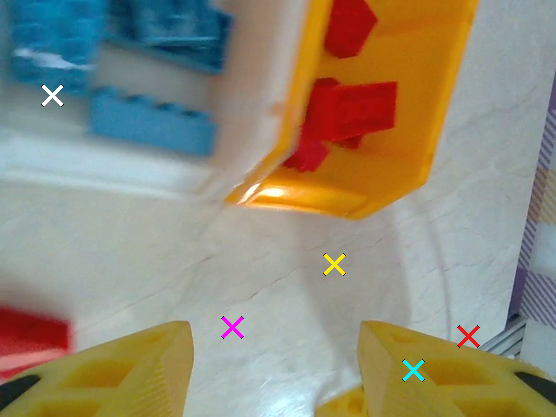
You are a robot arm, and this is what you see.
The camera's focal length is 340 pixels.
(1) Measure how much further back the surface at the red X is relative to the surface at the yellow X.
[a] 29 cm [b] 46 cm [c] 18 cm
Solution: [c] 18 cm
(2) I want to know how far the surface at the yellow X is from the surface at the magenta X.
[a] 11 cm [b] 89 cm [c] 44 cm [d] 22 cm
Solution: [a] 11 cm
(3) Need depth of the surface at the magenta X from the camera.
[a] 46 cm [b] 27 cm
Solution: [b] 27 cm
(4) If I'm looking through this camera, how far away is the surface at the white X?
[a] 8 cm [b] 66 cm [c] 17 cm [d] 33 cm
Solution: [c] 17 cm
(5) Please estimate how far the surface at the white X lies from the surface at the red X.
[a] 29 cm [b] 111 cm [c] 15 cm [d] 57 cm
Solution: [d] 57 cm
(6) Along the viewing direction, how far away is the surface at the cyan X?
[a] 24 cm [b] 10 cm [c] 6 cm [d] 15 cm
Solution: [c] 6 cm
